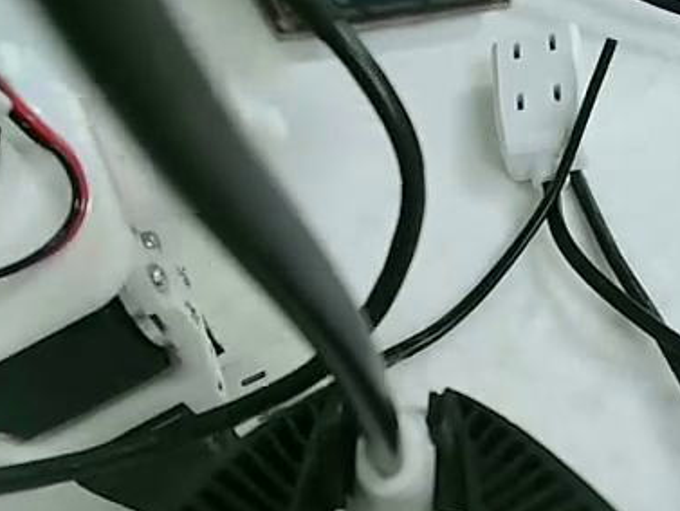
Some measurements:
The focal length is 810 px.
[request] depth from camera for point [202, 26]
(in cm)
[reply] It's about 33.8 cm away.
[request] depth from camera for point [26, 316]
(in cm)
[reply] It's about 13.8 cm away.
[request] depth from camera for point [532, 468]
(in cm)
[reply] It's about 10.6 cm away.
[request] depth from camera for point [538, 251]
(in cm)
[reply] It's about 24.3 cm away.
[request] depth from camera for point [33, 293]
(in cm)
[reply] It's about 13.7 cm away.
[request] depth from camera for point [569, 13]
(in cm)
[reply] It's about 30.3 cm away.
